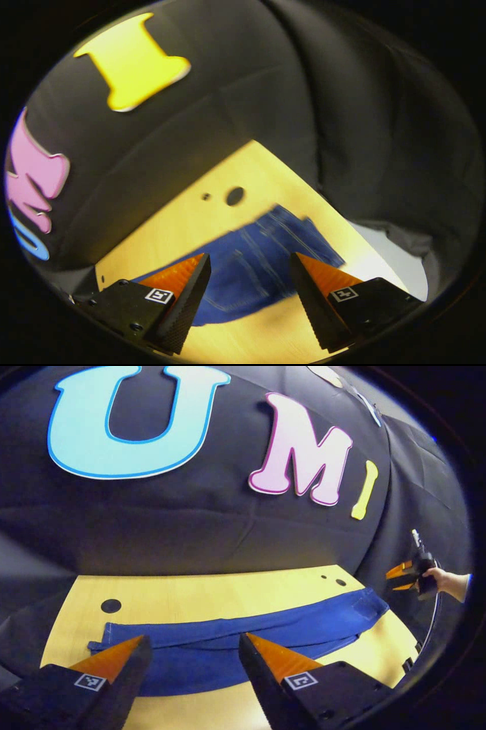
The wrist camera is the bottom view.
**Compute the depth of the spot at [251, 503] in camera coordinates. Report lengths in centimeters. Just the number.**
38.3

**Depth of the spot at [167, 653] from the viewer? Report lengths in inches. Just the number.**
10.3

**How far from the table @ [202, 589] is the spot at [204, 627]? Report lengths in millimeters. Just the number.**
128

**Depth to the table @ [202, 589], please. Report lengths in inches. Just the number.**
17.7

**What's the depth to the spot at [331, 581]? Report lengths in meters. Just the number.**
0.627

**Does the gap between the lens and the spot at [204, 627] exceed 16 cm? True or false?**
True.

